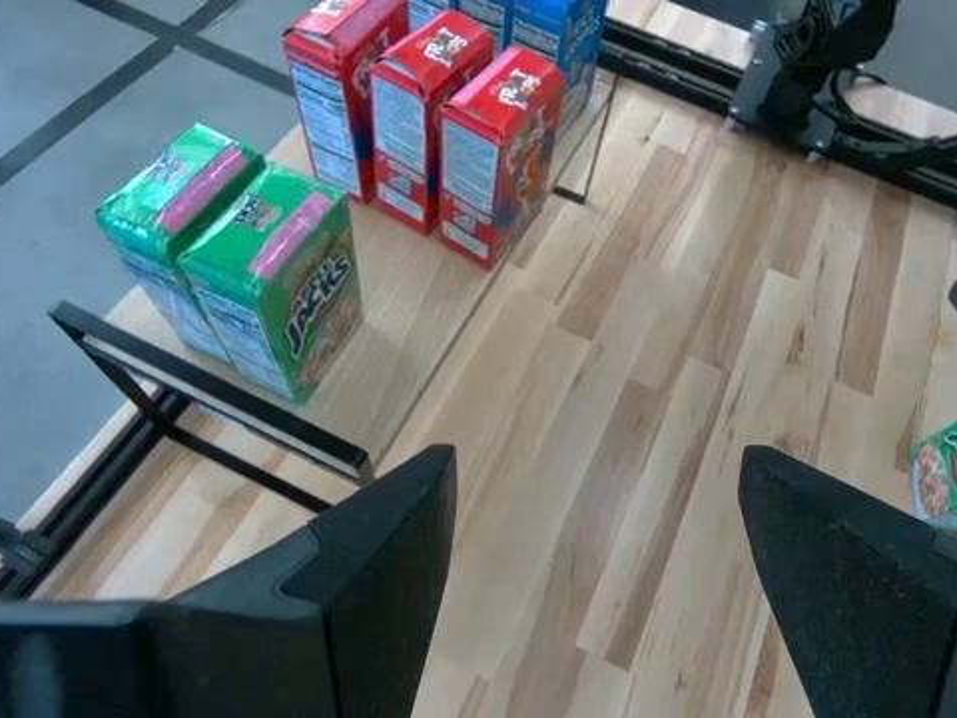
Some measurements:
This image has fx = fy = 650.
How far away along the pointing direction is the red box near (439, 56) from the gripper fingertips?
30.4 cm
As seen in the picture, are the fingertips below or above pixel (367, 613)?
above
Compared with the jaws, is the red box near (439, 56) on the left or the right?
left
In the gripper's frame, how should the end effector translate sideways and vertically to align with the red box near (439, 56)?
left: 7.3 cm, then up: 9.5 cm
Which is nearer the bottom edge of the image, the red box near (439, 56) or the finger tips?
the finger tips
